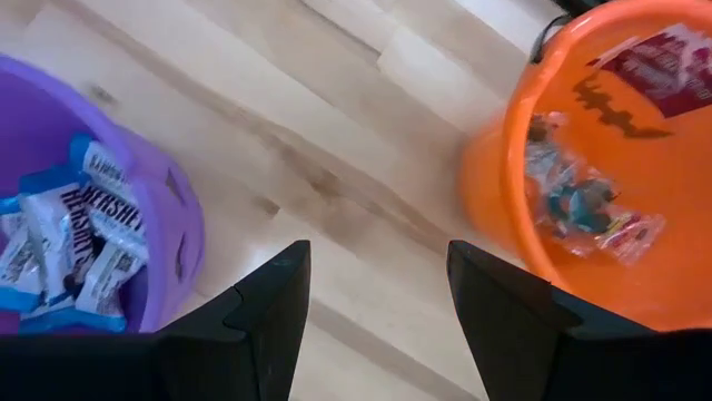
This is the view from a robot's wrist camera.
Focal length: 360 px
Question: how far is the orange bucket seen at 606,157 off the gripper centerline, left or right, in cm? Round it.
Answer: right by 18

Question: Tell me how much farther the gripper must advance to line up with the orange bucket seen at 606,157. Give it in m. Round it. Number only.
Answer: 0.17

